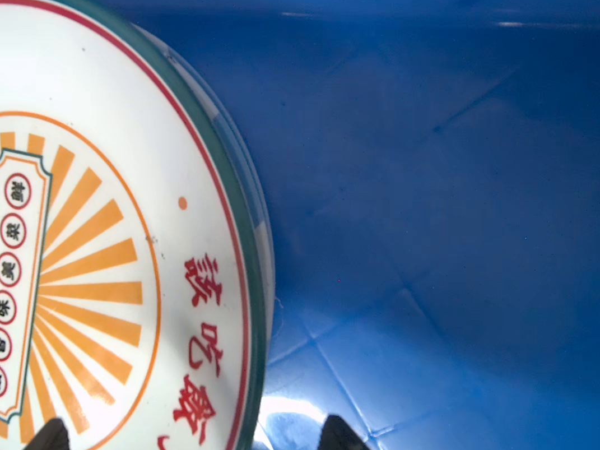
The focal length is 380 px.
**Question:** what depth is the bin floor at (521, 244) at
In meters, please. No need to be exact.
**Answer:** 0.14 m.

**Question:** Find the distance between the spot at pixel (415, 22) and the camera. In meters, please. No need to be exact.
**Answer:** 0.14 m.

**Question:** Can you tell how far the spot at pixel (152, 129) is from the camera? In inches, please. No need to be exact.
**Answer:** 4 in.

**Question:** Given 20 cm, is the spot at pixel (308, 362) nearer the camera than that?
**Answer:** Yes.

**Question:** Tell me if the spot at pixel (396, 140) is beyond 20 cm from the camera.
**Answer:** No.

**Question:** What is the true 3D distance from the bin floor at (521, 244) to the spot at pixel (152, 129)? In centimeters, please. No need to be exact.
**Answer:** 12 cm.

